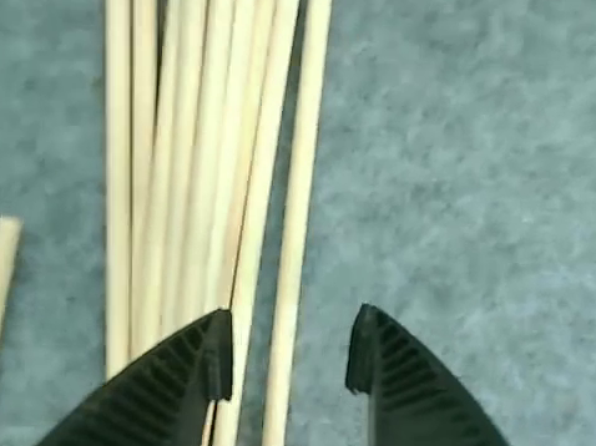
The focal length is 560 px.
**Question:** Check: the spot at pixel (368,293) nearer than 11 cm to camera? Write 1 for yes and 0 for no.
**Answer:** 0

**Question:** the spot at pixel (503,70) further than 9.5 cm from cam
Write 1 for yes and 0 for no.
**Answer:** 1

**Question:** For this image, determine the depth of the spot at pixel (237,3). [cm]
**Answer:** approximately 12.9 cm

